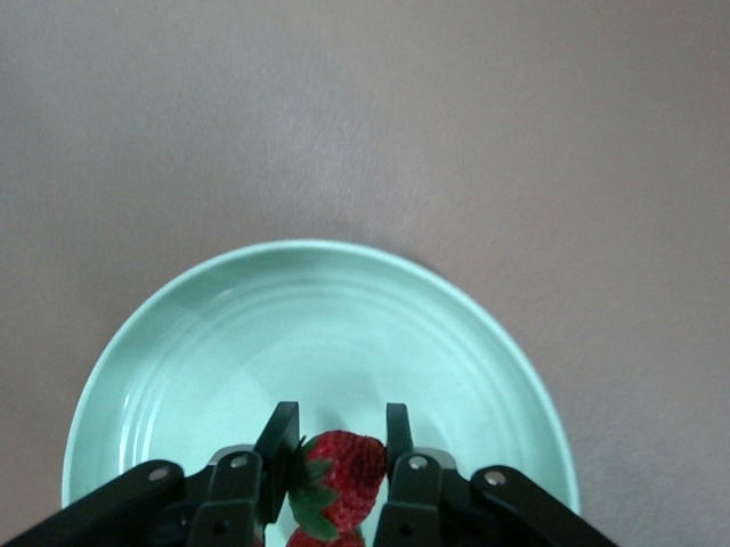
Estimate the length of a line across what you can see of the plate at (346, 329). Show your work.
Physical size ≈ 17.4 cm
Edges: (93, 372), (537, 377)
Size in pixels = √((537 - 93)² + (377 - 372)²) = 444 px
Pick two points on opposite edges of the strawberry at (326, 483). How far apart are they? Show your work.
Physical size ≈ 2.7 cm
Edges: (293, 476), (376, 496)
Size in pixels = √((376 - 293)² + (496 - 476)²) = 85 px
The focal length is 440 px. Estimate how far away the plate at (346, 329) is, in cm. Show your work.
Distance = focal length × physical size / size in pixels = 440 × 17.4 / 444 = 17.2 cm
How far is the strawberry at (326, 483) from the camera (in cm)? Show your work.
Distance = focal length × physical size / size in pixels = 440 × 2.7 / 85 = 14.0 cm
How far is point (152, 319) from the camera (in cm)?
18.0
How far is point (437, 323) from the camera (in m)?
0.175
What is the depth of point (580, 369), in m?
0.178
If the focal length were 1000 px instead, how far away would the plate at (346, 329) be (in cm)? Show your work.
Distance = focal length × physical size / size in pixels = 1000 × 17.4 / 444 = 39.2 cm
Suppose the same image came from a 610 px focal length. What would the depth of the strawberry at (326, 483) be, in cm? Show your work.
Distance = focal length × physical size / size in pixels = 610 × 2.7 / 85 = 19.4 cm
